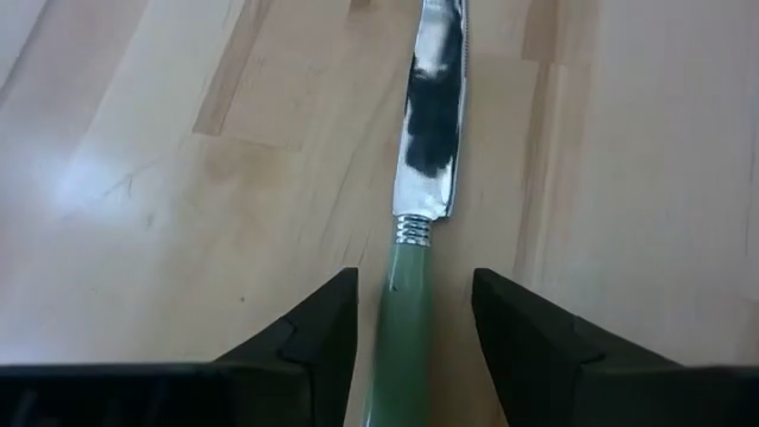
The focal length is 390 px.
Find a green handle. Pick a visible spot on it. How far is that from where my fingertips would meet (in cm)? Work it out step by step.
Where the fingertips would meet: at (418, 284), depth ≈ 11.0 cm
Green handle: at (399, 392), depth ≈ 10.2 cm
Ahead = object depth - fingertip depth = 10.2 - 11.0 = -0.8 cm
Right of the fingertips ≈ -0.6 cm
Down from the fingertips ≈ 2.7 cm
Distance = sqrt(ahead^2 + right^2 + down^2) = sqrt((-0.8)^2 + (-0.6)^2 + 2.7^2) = 2.9 cm
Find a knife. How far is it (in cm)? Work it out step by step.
Pixel: (435, 89)
Edges: (392, 210), (446, 217)
Span in the image = sqrt((446 - 392)^2 + (217 - 210)^2) = 54 px
True span ≈ 1.6 cm
Distance from the camera = focal length * true span / span in the image = 390 * 1.6 / 54 = 11.6 cm
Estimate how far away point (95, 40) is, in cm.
15.8
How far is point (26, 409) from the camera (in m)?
0.035
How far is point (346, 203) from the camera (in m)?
0.124
